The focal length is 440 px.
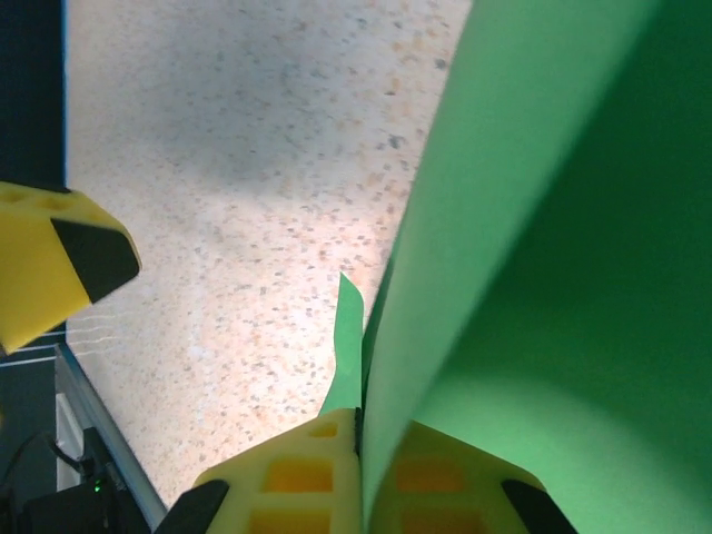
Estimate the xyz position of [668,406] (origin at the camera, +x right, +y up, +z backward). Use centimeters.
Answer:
(6.6, -2.9, -9.1)

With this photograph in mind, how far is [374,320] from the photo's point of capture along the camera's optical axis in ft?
0.490

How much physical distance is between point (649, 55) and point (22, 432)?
800 millimetres

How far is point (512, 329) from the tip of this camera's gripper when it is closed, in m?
0.046

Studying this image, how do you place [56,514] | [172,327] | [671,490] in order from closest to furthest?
[671,490] < [172,327] < [56,514]

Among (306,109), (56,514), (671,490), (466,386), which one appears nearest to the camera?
(671,490)

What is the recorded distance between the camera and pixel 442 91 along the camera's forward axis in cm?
12.6

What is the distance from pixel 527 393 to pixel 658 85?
0.245ft

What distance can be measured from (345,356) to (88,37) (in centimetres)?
45.3

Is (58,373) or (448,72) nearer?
(448,72)

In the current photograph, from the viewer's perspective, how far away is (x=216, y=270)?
0.773 ft

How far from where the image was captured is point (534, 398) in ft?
0.359

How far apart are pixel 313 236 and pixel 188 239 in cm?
12.3

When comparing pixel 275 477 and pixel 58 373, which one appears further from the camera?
pixel 58 373

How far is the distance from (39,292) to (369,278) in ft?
0.350

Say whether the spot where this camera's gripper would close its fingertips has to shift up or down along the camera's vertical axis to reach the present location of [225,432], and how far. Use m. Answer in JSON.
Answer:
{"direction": "down", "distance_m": 0.053}

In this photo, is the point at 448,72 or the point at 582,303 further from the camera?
the point at 448,72

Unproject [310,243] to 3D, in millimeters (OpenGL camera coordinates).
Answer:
(-19, 11, -174)

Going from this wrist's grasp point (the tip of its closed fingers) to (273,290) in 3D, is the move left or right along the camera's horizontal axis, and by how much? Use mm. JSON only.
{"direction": "left", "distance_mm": 39}

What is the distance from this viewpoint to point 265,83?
7.61 inches

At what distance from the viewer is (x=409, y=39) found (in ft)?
0.438

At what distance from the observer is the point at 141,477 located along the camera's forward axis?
354mm

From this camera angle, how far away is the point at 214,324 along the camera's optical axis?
24.1 cm

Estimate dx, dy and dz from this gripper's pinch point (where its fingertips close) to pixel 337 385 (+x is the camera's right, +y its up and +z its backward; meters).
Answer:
(-0.009, -0.009, -0.072)

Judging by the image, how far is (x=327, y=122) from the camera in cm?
16.4

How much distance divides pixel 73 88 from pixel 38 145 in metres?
0.131

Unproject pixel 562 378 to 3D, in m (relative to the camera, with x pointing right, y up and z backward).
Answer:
(0.049, -0.026, -0.105)
